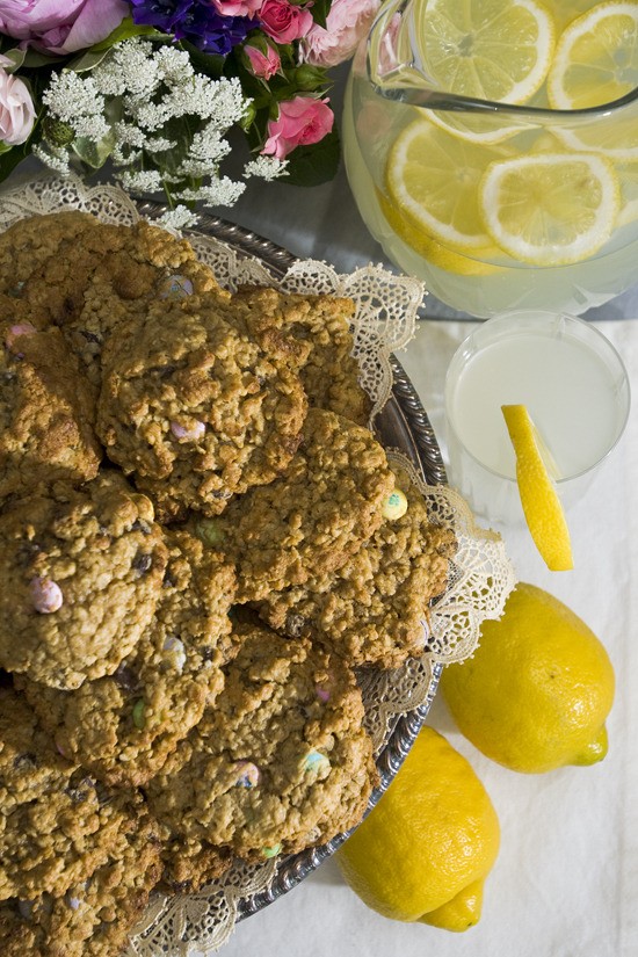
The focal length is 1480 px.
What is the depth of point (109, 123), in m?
0.58
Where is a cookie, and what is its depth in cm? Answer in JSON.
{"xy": [151, 676], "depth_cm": 50.9}
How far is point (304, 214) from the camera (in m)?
0.69
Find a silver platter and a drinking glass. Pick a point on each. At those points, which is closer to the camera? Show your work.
Silver platter: pixel (428, 463), depth ≈ 57.6 cm
Drinking glass: pixel (551, 398), depth ≈ 64.4 cm
Compare the depths: 57.6 < 64.4
Closer: silver platter
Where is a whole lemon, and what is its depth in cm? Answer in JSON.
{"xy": [427, 841], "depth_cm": 60.4}
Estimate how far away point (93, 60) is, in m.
0.55
